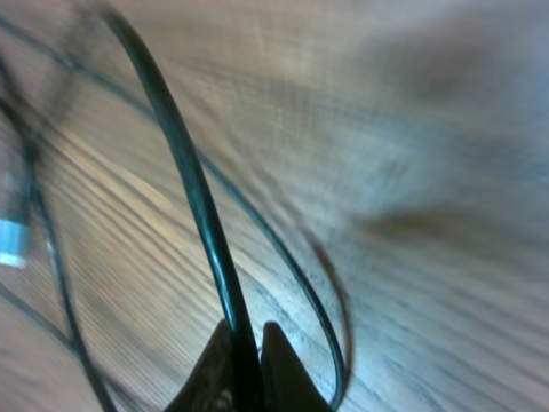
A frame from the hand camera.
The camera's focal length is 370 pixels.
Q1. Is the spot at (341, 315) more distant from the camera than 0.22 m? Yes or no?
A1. no

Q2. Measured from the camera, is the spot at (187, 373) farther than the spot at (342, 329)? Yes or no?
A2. yes

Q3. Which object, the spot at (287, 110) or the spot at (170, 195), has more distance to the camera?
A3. spot at (170, 195)

